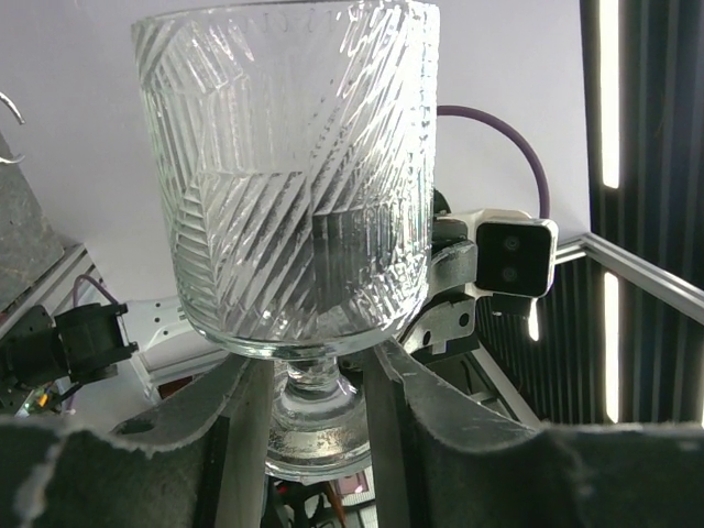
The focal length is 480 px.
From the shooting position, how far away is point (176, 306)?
57.2 cm

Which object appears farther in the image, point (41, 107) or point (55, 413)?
point (41, 107)

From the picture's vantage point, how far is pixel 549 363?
3.72 meters

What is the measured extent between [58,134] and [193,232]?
79.2cm

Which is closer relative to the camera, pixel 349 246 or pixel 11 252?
pixel 349 246

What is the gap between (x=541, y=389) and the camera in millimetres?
3998

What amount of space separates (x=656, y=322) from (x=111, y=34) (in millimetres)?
2677

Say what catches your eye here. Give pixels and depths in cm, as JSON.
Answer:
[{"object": "bowl", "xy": [290, 176], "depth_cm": 8.6}, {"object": "stem", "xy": [312, 380], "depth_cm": 12.5}]

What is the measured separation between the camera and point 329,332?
10.2 cm

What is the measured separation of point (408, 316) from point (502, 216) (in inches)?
7.46

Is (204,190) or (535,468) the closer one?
(535,468)

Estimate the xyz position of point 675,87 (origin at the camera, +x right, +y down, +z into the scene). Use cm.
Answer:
(117.9, -64.4, 179.4)

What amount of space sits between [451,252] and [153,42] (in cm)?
18.0

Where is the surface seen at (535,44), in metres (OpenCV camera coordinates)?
(0.313, -0.377, 0.833)

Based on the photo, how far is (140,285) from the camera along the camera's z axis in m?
0.86

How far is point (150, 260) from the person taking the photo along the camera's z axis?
84.5 centimetres

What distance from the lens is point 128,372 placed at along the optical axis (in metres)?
0.84

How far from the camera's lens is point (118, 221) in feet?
2.64
